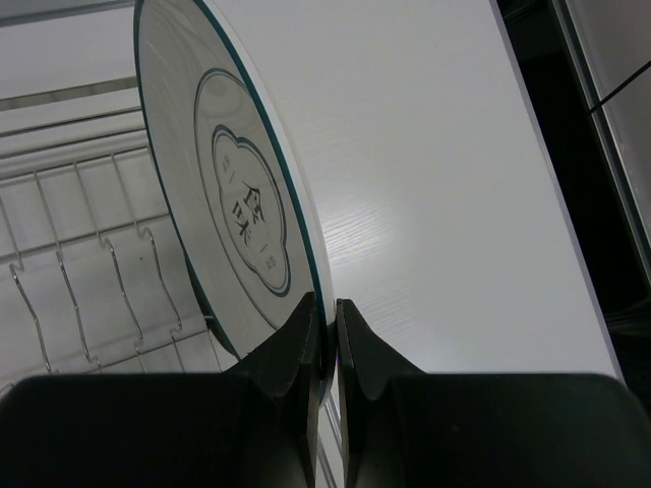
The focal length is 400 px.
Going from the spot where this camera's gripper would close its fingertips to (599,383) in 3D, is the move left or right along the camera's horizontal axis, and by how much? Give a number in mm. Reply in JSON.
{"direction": "right", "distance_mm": 25}

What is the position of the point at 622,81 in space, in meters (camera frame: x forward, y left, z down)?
(0.577, -0.422, -0.244)

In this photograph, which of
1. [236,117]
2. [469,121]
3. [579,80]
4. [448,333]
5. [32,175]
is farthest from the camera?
[579,80]

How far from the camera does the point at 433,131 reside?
1.497 ft

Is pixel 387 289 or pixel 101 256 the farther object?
pixel 387 289

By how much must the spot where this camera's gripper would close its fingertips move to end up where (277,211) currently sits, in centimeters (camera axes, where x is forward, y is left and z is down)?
(0.1, 1.8, -3.5)

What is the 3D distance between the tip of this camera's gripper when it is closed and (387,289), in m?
0.283

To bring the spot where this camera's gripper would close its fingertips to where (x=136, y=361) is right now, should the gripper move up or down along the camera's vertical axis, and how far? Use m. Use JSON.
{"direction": "down", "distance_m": 0.079}

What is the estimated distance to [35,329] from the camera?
1.101ft

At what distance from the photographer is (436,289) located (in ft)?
1.448

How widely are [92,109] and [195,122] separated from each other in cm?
25.7

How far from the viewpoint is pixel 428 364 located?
0.432 metres

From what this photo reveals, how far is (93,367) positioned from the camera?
34.6 cm

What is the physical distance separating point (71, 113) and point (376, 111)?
296 millimetres

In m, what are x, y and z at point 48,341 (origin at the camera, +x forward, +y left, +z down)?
(0.338, 0.243, 0.079)

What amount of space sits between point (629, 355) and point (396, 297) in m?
0.403

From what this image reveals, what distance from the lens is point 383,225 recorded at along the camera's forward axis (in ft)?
1.414

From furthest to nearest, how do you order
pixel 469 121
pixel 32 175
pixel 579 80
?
pixel 579 80, pixel 469 121, pixel 32 175

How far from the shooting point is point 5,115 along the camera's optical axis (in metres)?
0.341

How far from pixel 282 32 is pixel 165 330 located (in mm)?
323

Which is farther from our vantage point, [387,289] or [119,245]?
[387,289]

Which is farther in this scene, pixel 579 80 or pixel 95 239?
pixel 579 80

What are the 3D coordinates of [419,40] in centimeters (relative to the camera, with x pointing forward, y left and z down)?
(46.0, -10.0, -24.2)

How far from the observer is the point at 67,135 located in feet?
1.159

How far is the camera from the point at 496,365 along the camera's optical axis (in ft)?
1.497

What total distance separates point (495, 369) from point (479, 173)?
0.228 metres
